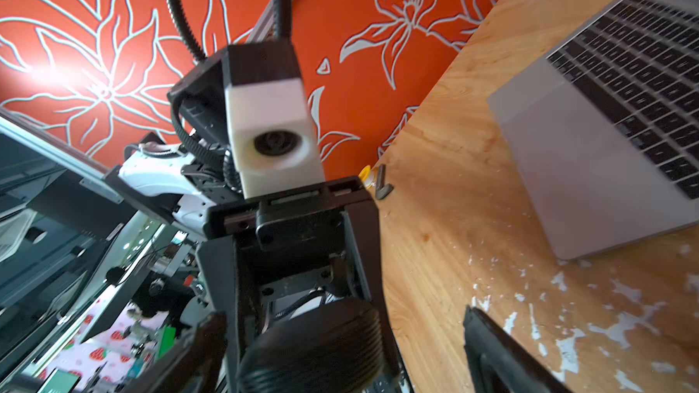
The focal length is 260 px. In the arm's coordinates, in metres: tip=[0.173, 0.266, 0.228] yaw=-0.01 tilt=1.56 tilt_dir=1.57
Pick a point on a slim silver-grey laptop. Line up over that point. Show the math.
Slim silver-grey laptop: at (610, 116)
Spot straight below the gripper: (351, 326)
Error right in the image ≈ 0.185 m
Error up in the image ≈ 0.209 m
Image right, in the arm's axes = (cos(yaw), sin(yaw)) = (cos(-0.01), sin(-0.01)) = (1.000, -0.010)
Image up, in the arm's axes = (-sin(yaw), cos(yaw)) = (0.010, 1.000)
Move = error right × image right + error up × image up = 0.185 × (1.000, -0.010) + 0.209 × (0.010, 1.000) = (0.187, 0.207) m
Goal = tip + move = (0.173, 0.266) + (0.187, 0.207) = (0.360, 0.473) m
Length of the move = √(0.187² + 0.207²) = 0.279 m
Lined up to begin with (within 0.02 m)? 0.279 ≥ 0.02, so no
